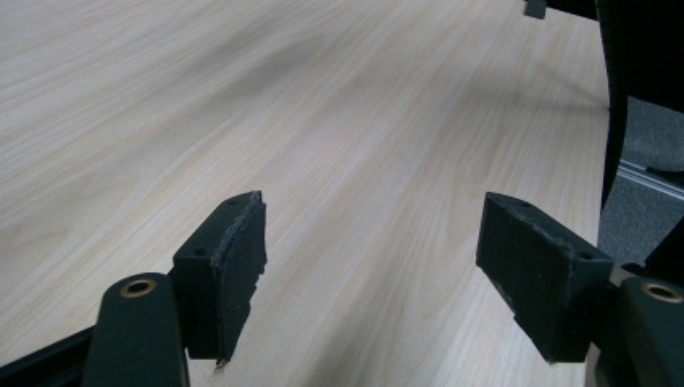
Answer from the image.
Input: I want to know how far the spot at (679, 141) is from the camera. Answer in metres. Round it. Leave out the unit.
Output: 1.25
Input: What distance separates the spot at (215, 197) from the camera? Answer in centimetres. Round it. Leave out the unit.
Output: 19
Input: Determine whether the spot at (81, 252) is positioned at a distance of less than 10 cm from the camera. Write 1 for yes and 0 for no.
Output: 0
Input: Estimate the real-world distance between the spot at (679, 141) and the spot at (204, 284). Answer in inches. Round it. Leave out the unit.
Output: 68
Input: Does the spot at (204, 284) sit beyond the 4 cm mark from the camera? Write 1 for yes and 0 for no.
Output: 1
